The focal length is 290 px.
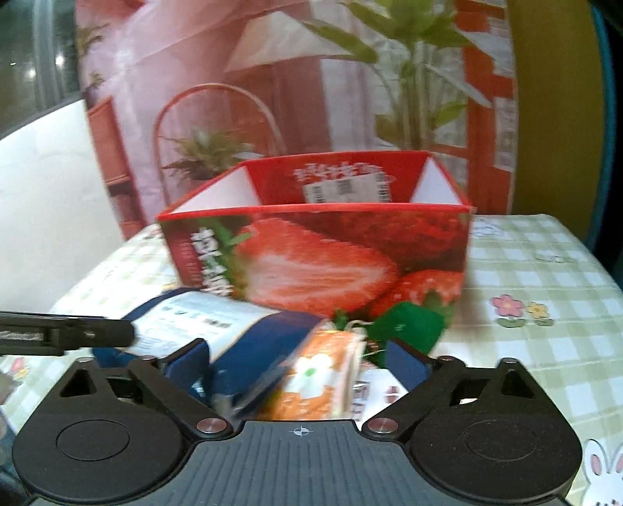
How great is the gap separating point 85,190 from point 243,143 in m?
0.77

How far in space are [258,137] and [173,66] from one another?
0.32 metres

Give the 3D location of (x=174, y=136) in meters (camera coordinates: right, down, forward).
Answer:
(-0.337, -0.367, 0.673)

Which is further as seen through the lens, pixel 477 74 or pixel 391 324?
pixel 477 74

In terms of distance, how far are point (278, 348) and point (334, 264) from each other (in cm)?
10.0

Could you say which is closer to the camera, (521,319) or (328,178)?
(521,319)

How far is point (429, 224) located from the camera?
0.682ft

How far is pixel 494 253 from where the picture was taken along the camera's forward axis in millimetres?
354

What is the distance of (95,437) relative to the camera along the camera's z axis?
0.04 meters

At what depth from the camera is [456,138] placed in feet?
1.52

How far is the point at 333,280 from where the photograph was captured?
264 millimetres

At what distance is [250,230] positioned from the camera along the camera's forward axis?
258mm

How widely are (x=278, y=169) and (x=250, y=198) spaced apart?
0.217ft

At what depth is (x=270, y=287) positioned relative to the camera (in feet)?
0.95

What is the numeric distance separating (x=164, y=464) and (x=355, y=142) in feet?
2.00

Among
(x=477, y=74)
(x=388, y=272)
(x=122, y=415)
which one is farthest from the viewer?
(x=477, y=74)

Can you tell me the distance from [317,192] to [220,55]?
42.7 centimetres

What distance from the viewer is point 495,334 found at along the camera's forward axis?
0.787 ft

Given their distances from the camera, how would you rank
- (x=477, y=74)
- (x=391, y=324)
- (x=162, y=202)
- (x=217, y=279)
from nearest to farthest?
1. (x=391, y=324)
2. (x=217, y=279)
3. (x=477, y=74)
4. (x=162, y=202)

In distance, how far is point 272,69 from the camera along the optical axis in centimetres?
50.4

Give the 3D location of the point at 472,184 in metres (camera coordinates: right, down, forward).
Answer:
(0.349, -0.177, 0.495)

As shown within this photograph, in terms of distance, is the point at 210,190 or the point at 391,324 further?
the point at 210,190

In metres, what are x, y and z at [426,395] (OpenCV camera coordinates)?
(0.033, 0.032, 0.065)
